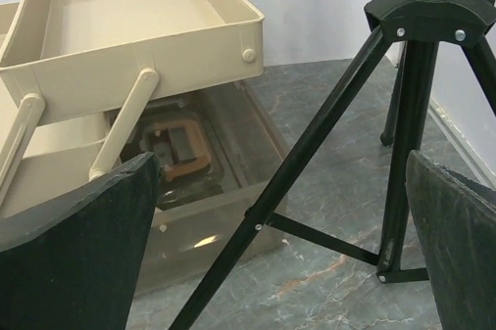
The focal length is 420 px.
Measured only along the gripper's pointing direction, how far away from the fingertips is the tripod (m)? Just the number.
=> 0.099
